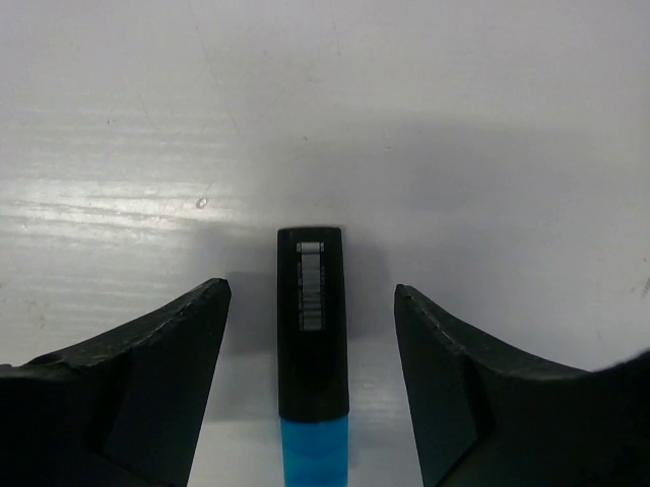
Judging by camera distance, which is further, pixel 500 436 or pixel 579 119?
pixel 579 119

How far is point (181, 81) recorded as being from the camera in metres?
0.144

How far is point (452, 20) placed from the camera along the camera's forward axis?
0.153 metres

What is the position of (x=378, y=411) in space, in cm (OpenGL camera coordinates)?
(2.2, -6.9, -16.7)

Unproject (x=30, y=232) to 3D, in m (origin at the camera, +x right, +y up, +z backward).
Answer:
(-0.107, 0.005, -0.144)

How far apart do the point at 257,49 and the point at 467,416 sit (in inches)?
5.39

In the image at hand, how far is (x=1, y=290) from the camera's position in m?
0.145

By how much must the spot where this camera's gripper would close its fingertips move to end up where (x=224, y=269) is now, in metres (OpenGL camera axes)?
(-0.032, 0.008, -0.004)

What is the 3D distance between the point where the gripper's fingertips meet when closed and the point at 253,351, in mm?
34

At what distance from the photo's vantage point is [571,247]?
16.9 cm

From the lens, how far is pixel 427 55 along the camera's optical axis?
0.502ft

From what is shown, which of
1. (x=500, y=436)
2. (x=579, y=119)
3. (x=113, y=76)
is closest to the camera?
(x=500, y=436)

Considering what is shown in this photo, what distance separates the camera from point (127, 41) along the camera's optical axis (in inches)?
5.52

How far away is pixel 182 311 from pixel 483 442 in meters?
0.080

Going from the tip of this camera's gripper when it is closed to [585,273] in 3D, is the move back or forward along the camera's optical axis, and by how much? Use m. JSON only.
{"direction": "forward", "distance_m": 0.022}

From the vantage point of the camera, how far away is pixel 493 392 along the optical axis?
0.062 meters

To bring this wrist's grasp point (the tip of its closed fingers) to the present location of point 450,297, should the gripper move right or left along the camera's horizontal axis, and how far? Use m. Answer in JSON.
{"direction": "right", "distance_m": 0.058}

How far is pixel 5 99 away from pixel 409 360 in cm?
16.3

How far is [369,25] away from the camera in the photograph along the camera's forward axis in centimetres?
14.9

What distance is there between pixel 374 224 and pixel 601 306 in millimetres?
110

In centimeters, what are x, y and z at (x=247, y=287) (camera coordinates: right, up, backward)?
(-3.0, -1.6, -15.5)

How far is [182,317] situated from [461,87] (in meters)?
0.132

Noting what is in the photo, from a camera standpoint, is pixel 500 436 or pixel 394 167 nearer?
pixel 500 436

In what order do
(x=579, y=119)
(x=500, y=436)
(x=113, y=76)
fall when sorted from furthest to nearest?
(x=579, y=119) → (x=113, y=76) → (x=500, y=436)

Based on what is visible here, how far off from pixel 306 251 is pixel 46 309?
100mm

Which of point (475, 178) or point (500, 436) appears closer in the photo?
point (500, 436)

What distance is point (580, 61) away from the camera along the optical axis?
0.160 m
